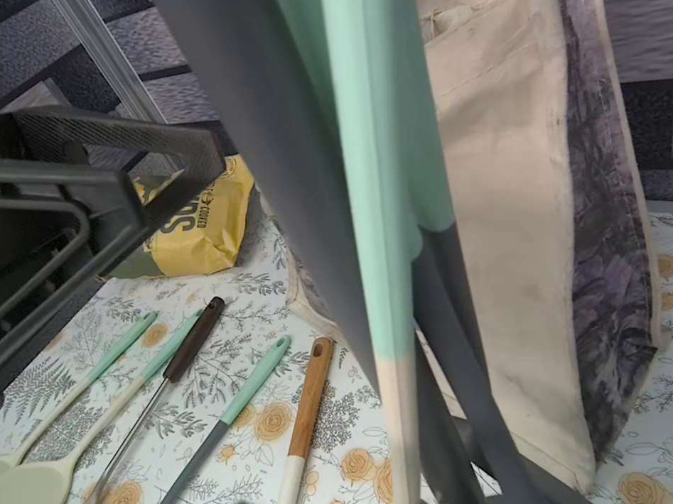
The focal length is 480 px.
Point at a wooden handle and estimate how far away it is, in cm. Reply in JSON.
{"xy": [322, 350], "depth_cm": 50.5}
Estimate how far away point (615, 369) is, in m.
0.36
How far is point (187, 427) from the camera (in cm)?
52.4
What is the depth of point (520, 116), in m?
0.24
